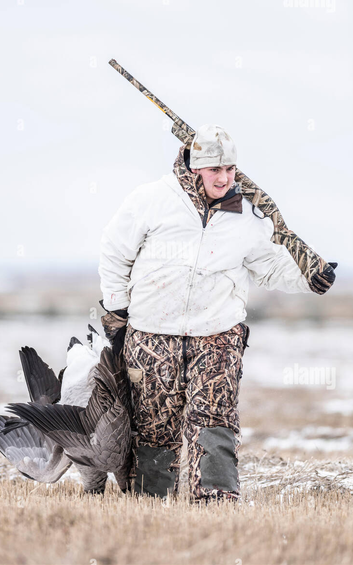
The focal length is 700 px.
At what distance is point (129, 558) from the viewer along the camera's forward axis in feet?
10.7

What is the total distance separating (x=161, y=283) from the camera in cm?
444

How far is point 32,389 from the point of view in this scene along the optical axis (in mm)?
5058

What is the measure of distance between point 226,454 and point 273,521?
647mm

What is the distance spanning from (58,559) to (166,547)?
51cm

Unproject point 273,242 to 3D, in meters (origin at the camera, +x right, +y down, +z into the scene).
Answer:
(0.64, -0.26, 4.63)

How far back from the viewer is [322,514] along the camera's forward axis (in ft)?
13.5

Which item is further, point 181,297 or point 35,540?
point 181,297

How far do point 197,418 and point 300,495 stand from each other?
45.4 inches

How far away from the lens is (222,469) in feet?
14.1

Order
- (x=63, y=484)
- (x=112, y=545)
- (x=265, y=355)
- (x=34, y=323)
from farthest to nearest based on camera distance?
(x=34, y=323), (x=265, y=355), (x=63, y=484), (x=112, y=545)

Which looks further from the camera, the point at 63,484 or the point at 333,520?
the point at 63,484

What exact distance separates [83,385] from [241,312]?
1.21 meters

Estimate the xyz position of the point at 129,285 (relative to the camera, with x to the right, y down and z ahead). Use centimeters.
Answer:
(-31, 2, 463)

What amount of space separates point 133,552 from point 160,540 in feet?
0.49

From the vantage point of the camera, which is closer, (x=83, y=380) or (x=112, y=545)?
(x=112, y=545)

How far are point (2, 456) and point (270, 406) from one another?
25.4 ft

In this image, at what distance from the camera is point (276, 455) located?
272 inches

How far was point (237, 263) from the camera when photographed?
177 inches

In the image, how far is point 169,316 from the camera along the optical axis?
4460mm

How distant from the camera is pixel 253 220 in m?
4.56

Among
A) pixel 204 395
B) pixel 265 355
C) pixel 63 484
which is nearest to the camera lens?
pixel 204 395

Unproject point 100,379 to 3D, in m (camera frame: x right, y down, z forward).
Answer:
(-0.48, 0.62, 4.45)
